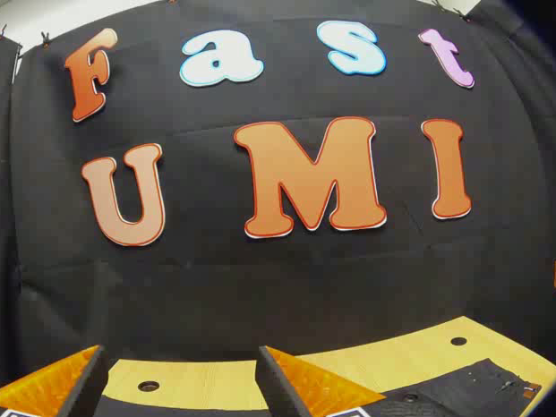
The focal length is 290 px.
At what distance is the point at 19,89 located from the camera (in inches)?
28.53

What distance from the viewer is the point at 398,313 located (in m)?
0.694

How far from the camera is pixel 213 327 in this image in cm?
75.2

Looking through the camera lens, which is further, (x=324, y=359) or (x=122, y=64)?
(x=122, y=64)

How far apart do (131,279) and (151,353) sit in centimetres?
30.7

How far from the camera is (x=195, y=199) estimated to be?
2.488ft

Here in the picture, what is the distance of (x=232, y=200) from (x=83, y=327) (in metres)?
0.719

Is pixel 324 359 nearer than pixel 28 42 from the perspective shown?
Yes

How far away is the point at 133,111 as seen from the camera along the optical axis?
0.780 meters

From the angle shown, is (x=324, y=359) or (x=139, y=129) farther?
(x=139, y=129)

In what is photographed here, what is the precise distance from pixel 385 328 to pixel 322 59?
2.749ft

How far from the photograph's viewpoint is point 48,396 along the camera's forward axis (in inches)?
2.38

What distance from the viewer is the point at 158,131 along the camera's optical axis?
771 mm

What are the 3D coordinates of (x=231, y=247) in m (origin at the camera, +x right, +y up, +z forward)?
(-0.122, -0.117, 0.747)

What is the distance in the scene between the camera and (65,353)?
0.675m

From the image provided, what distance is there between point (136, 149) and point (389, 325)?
940 mm

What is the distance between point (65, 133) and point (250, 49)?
726 millimetres

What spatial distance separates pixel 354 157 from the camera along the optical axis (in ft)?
2.314

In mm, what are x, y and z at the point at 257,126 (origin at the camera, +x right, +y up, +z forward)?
(-43, 244, 734)

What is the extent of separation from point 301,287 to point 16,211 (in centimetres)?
98.5

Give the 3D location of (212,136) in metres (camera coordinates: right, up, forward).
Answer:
(-0.169, 0.227, 0.753)
